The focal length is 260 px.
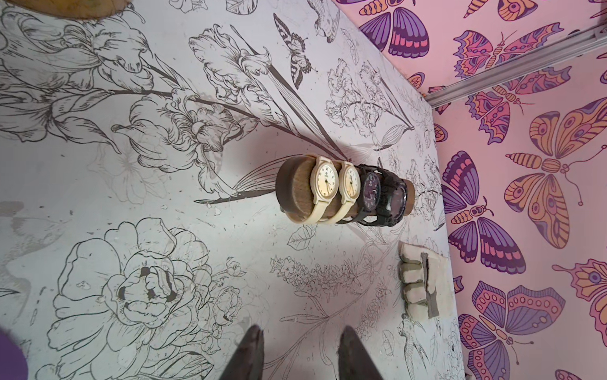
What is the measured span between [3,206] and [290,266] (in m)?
0.234

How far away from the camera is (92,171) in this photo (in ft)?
0.622

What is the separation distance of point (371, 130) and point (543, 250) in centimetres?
50.6

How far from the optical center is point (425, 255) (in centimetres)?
57.5

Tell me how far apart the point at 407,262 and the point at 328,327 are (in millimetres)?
246

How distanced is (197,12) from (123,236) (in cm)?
21.9

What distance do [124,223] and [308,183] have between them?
0.469 ft

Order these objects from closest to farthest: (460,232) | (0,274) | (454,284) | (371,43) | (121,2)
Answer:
(0,274) < (121,2) < (371,43) < (454,284) < (460,232)

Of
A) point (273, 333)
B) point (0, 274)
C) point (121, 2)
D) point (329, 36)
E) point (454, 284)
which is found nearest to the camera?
point (0, 274)

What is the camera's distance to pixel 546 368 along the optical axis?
589mm

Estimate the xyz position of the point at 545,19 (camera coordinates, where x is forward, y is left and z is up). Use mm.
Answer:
(584, -532, 350)

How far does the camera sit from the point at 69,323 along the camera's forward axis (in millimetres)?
169

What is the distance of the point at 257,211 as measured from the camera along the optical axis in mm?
288

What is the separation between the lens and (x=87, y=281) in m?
0.178

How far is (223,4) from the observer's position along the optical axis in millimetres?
299

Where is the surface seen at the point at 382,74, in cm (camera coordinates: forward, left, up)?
(58.6, -17.3, 23.9)

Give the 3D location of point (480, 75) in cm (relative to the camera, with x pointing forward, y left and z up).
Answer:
(74.4, -49.6, 30.0)

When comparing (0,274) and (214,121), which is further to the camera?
(214,121)

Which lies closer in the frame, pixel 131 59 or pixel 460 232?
pixel 131 59

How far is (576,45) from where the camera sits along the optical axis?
62.0 cm

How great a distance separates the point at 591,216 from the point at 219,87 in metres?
0.785

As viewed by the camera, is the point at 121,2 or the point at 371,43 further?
the point at 371,43

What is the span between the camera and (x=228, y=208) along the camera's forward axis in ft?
0.862
